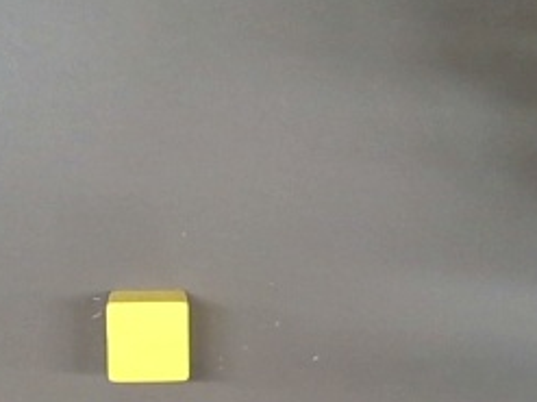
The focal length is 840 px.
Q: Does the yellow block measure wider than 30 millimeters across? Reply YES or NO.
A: YES
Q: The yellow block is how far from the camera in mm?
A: That's 510 millimeters.
